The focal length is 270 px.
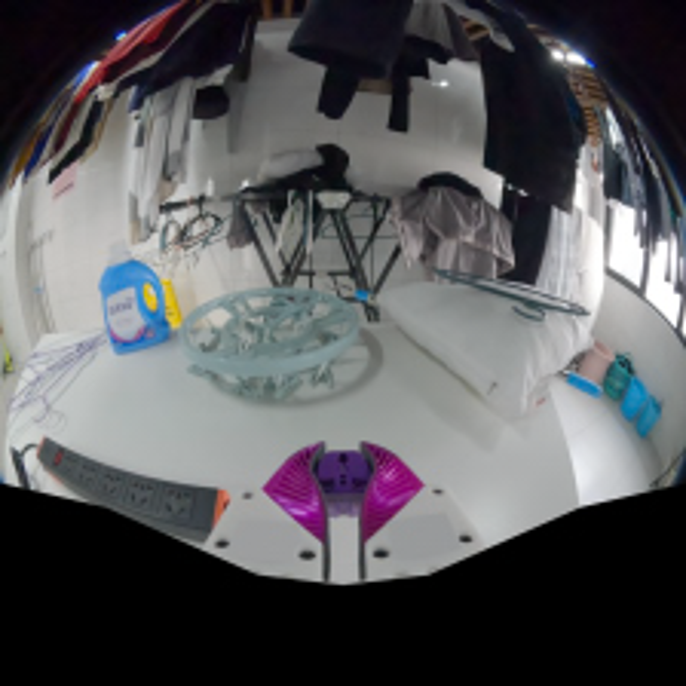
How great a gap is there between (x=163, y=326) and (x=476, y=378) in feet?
1.957

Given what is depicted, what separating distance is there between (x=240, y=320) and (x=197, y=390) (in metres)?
0.169

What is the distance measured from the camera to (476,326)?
374 mm

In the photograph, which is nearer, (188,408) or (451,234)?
(188,408)

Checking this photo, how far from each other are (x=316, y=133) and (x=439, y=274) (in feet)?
4.003

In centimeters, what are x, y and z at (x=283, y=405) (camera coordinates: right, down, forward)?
(-8.4, 9.0, 36.3)

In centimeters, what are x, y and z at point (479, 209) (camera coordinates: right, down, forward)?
(57.7, -56.1, 92.9)

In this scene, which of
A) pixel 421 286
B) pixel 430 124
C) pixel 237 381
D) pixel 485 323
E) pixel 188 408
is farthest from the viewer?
pixel 430 124

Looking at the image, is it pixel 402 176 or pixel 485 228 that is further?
pixel 402 176

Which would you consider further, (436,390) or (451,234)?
(451,234)

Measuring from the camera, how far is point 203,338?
0.501 metres

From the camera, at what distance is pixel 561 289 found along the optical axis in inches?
50.15

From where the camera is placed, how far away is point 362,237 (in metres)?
1.406

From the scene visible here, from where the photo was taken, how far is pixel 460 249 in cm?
98.8

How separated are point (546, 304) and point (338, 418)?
0.425 meters

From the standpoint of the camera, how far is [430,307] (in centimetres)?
44.5

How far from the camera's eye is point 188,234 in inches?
30.82

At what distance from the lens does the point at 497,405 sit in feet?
1.078

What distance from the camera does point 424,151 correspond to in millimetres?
1268

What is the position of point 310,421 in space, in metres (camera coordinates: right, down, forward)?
(-0.043, 0.104, 0.341)

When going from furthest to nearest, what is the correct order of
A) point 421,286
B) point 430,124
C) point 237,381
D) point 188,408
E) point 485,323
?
1. point 430,124
2. point 421,286
3. point 237,381
4. point 485,323
5. point 188,408

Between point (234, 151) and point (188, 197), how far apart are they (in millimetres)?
365

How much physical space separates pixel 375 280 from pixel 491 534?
4.910 ft
